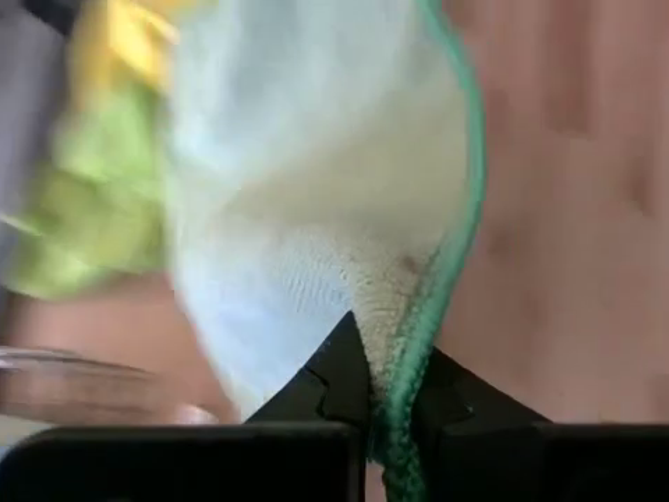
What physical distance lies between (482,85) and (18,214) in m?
0.50

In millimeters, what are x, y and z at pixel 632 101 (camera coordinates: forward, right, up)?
(380, 252, 127)

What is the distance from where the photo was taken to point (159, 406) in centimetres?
41.8

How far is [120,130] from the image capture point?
41.1 centimetres

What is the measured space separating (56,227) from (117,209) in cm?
8.5

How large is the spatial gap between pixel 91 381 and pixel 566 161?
1.590 feet

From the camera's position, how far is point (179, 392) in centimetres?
41.6

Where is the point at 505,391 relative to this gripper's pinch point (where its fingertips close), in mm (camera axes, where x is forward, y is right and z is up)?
(247, 126, -91)

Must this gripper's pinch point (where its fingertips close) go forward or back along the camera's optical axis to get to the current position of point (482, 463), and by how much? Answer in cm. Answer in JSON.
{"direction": "back", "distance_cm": 6.2}

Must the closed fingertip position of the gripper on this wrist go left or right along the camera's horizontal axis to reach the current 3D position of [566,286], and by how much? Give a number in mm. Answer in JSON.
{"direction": "right", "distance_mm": 177}

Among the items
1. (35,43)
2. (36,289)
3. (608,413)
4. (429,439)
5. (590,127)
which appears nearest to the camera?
(429,439)

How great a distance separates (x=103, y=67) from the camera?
44.9 cm

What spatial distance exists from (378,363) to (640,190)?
38.0 cm

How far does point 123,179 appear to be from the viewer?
1.413 ft

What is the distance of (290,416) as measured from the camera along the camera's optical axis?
5.9cm

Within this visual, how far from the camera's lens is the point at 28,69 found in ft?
1.77

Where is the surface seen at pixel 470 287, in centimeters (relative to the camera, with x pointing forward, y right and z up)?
(37.8, 11.4, -3.1)

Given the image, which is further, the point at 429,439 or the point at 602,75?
the point at 602,75

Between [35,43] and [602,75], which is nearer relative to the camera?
[602,75]

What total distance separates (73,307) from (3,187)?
0.18 metres

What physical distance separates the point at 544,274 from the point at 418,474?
13.36 inches

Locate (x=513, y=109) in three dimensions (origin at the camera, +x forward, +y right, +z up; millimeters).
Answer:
(401, 159, 126)

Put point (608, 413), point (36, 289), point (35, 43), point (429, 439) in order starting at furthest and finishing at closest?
point (35, 43) → point (36, 289) → point (608, 413) → point (429, 439)

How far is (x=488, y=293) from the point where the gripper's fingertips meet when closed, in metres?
0.29

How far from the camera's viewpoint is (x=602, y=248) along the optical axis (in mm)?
362

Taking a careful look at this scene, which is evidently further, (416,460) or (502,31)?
(502,31)

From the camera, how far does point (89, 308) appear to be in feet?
1.49
